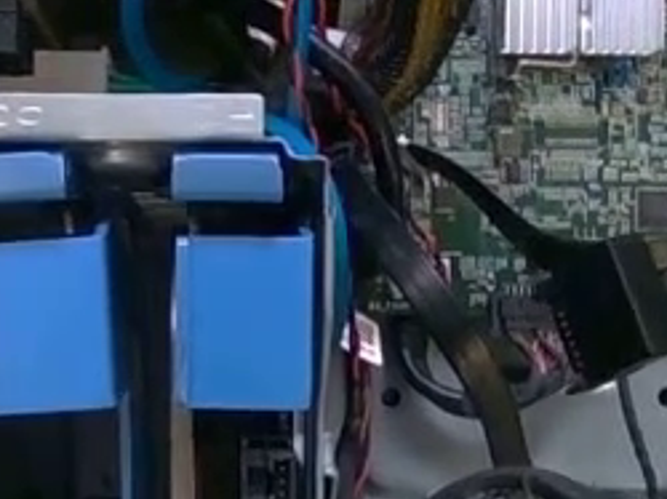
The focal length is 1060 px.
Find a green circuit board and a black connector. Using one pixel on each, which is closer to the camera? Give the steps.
Green circuit board: at (596, 145), depth ~ 29.2 cm
Black connector: at (609, 297), depth ~ 11.6 cm
Depths: 11.6 < 29.2
Closer: black connector
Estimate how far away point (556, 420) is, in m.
0.307
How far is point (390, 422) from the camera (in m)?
0.307
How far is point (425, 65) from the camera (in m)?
0.227
